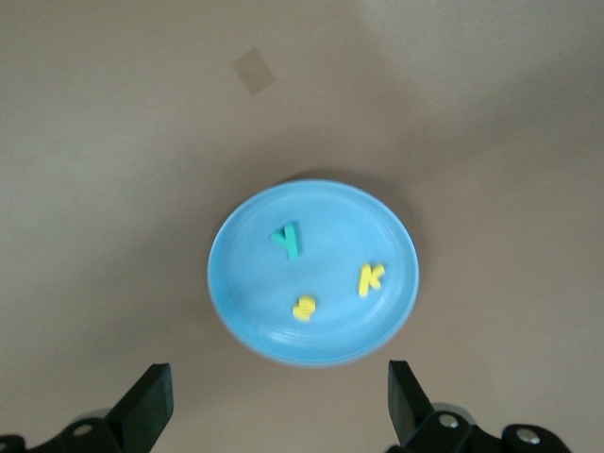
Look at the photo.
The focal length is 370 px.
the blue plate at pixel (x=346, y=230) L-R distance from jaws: Right: 0.049 metres
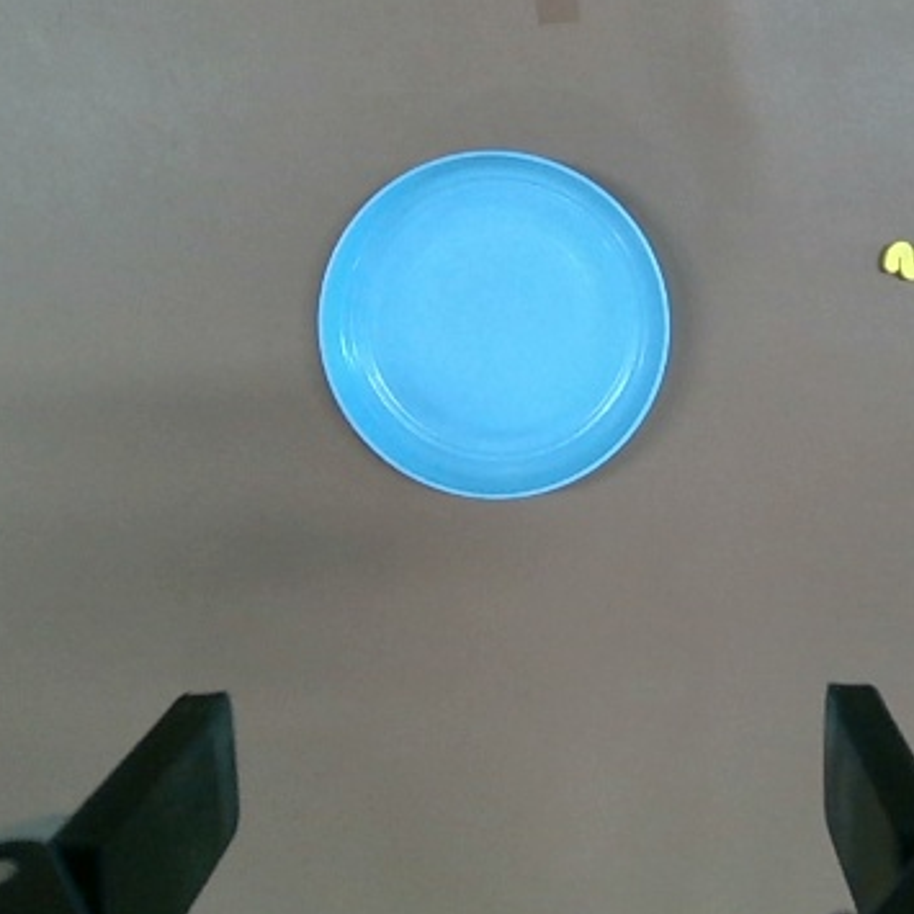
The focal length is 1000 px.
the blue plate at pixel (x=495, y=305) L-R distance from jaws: Left: 0.050 metres
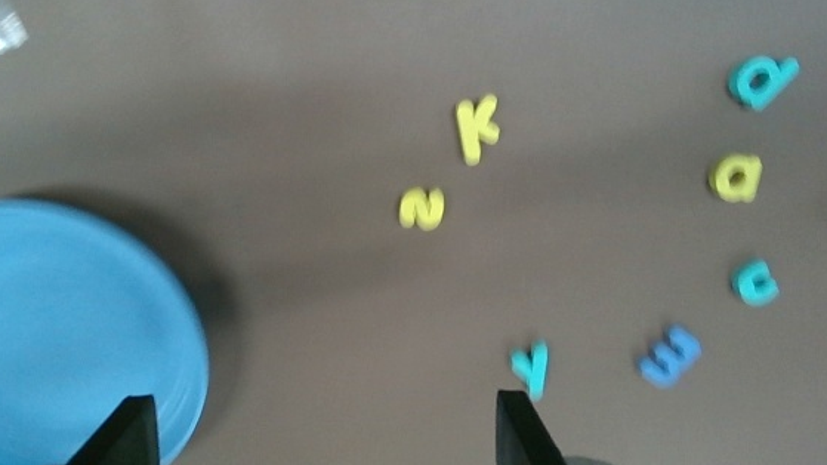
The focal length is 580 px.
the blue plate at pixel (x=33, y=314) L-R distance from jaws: Left: 0.191 metres
